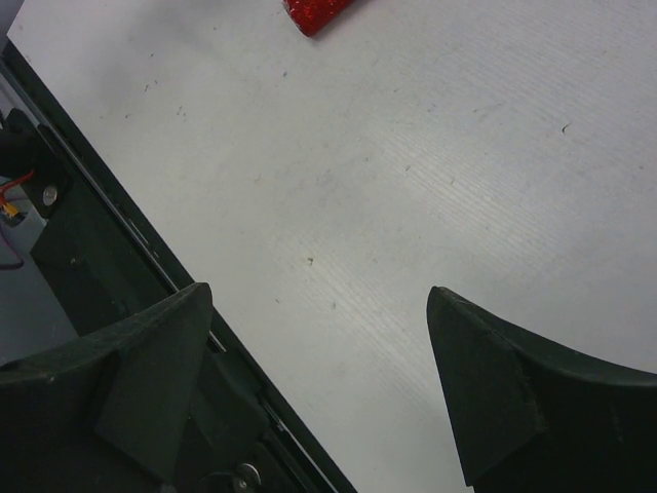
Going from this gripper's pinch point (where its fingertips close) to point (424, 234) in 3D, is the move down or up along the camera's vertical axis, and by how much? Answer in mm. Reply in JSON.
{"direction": "up", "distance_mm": 27}

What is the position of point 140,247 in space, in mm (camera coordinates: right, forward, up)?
(-217, 468, -2)

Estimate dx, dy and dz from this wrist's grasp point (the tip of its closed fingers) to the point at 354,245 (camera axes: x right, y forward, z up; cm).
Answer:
(2.7, 19.9, 1.8)

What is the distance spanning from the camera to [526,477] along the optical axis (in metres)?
0.080

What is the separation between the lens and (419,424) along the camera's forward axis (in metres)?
0.307

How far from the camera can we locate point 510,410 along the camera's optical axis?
0.085m

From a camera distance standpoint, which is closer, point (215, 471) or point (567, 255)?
point (567, 255)

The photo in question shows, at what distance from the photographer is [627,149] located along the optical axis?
27.1 cm

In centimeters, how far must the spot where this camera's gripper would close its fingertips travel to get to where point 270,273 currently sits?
23.8

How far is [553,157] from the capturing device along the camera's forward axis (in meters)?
0.289

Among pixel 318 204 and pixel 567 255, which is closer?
pixel 567 255

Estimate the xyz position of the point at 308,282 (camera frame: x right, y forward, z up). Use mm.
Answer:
(-16, 363, -34)

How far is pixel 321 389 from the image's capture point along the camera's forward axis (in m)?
0.345

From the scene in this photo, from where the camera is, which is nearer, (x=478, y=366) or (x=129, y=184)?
(x=478, y=366)

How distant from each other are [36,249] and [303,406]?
1.445 ft

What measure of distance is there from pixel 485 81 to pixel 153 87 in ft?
1.244

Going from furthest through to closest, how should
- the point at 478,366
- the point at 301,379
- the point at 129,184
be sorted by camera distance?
1. the point at 129,184
2. the point at 301,379
3. the point at 478,366

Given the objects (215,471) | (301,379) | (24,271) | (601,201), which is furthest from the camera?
(24,271)

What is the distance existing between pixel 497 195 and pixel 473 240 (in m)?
0.038

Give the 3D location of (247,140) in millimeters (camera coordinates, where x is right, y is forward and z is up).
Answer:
(-80, 412, 107)

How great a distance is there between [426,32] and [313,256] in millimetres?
216

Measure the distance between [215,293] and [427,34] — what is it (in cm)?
30.9

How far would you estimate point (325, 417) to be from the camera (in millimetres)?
341

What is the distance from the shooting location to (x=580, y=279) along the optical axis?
27.4cm

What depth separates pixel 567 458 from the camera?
0.221 feet

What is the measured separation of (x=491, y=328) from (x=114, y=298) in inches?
18.40

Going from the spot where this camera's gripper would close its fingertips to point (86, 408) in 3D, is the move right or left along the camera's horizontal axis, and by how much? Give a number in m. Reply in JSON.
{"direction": "left", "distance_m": 0.041}
